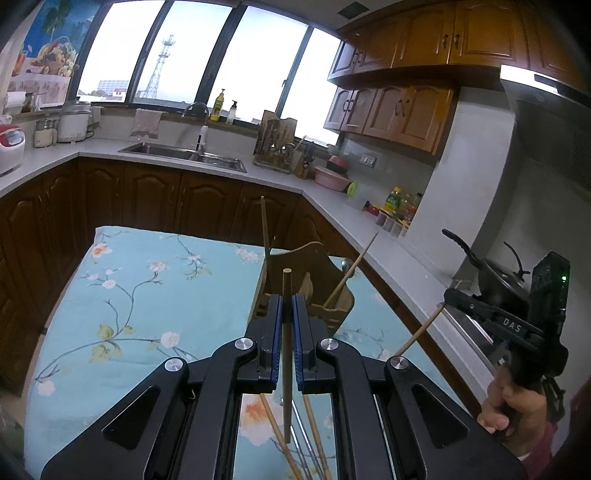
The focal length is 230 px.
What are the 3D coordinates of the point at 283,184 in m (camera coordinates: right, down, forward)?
(-0.012, -0.341, 1.310)

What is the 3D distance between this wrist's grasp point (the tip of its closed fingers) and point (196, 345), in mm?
270

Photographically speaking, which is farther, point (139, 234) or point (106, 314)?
point (139, 234)

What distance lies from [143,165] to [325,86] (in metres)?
1.631

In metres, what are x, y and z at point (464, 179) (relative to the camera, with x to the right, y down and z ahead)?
(0.725, -0.255, 0.682)

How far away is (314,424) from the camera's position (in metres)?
0.251

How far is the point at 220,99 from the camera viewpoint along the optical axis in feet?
4.630

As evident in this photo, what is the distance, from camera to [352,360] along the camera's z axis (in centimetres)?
6.8

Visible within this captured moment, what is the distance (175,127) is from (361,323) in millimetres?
1714

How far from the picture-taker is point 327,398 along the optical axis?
0.299 metres

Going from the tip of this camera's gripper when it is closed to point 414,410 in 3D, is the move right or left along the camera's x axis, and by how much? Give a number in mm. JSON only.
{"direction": "right", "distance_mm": 36}

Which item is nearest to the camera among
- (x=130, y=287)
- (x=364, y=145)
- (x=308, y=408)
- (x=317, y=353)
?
(x=317, y=353)

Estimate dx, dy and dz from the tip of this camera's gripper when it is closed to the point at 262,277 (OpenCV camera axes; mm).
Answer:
(-32, 14, 189)

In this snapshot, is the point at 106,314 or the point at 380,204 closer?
the point at 106,314

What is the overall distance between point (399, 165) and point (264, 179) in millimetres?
896

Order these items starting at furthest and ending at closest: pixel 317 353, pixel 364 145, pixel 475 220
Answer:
pixel 364 145 → pixel 475 220 → pixel 317 353

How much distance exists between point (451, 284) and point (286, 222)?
3.265ft

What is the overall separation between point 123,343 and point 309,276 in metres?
0.320

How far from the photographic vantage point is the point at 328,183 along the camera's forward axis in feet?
5.554

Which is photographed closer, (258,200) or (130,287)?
(130,287)

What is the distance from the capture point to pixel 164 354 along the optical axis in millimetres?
279

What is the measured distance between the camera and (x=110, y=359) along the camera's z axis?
0.225m

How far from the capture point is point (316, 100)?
170.8 centimetres

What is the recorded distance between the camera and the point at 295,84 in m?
1.599

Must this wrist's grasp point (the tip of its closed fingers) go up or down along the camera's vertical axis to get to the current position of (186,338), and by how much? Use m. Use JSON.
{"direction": "down", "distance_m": 0.120}

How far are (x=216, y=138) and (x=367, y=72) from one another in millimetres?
1173

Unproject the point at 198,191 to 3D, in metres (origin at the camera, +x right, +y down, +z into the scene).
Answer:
(-0.477, -0.283, 1.180)
